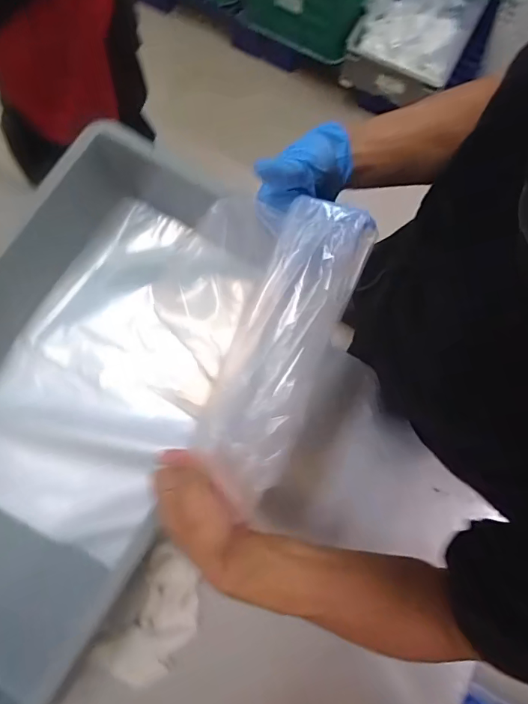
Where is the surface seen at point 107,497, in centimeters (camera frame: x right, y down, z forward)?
(-20.4, 19.0, 58.3)

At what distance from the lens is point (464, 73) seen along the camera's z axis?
1.565 m

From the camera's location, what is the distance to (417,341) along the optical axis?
0.603 metres

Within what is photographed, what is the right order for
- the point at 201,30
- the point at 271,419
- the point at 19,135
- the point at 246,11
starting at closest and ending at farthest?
the point at 271,419 → the point at 19,135 → the point at 246,11 → the point at 201,30

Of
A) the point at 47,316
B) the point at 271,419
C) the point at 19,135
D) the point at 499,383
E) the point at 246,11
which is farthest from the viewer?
the point at 246,11

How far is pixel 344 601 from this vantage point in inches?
14.46

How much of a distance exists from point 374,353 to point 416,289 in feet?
0.341

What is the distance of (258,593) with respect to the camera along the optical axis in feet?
1.163

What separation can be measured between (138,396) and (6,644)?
38.8 cm

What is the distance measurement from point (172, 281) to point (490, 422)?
0.464m

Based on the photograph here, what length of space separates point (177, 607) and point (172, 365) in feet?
0.995

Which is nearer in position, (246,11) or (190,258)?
(190,258)

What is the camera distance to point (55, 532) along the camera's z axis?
58.8 centimetres

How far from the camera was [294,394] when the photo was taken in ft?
1.097

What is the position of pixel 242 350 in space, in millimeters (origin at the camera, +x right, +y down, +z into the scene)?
(-17, -1, 350)

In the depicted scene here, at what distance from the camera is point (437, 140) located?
1.410 ft

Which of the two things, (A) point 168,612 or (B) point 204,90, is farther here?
(B) point 204,90

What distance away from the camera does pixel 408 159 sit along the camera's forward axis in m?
0.436

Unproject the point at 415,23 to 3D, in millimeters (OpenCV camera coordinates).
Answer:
(510, -1106, 1522)

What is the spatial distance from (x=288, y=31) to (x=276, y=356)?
1.715 meters

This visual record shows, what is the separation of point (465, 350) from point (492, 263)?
0.117 m

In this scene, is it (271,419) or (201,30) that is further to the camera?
(201,30)

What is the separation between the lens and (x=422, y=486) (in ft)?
2.031
